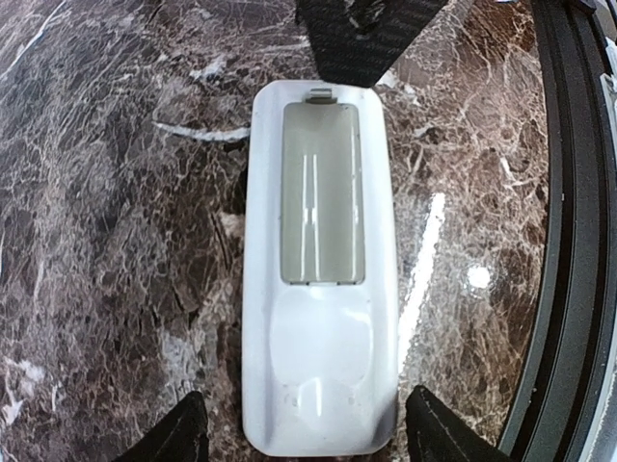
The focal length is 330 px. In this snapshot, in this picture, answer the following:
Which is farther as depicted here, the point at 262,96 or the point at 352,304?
the point at 262,96

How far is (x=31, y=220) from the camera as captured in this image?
0.119 m

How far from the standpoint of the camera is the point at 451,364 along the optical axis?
0.351 feet

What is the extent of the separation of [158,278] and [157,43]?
0.402 ft

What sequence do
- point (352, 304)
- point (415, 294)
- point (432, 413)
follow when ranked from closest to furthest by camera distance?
point (432, 413), point (352, 304), point (415, 294)

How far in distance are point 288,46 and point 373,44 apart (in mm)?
88

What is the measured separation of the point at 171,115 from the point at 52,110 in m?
0.078

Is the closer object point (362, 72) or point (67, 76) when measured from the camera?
point (362, 72)

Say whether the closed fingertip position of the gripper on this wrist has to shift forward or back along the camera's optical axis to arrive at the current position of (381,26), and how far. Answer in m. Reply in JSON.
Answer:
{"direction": "back", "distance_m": 0.028}

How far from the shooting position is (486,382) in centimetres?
10.5

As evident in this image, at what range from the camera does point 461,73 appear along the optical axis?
140 mm

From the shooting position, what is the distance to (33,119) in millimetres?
134

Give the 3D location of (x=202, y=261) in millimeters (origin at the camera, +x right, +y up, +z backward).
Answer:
(-35, -10, -116)

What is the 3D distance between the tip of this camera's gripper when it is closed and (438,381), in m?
0.050

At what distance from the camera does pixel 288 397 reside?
8.8cm

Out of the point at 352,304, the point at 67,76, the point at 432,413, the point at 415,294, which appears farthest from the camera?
the point at 67,76

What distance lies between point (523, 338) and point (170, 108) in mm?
180

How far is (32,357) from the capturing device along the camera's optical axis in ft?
0.341

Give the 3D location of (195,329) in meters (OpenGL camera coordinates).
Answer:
(-0.037, -0.035, -0.110)

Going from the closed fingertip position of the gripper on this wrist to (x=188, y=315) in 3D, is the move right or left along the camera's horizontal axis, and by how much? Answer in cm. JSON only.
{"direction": "left", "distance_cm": 4.2}

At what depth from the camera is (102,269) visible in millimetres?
115

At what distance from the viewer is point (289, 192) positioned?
0.097 meters

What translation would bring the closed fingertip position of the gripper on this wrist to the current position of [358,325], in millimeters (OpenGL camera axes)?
(14, 27, 0)

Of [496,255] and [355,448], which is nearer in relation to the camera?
[355,448]

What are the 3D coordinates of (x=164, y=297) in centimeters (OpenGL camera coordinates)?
(-5.0, -2.4, -11.3)

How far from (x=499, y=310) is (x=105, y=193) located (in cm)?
16.8

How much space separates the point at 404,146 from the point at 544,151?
0.257ft
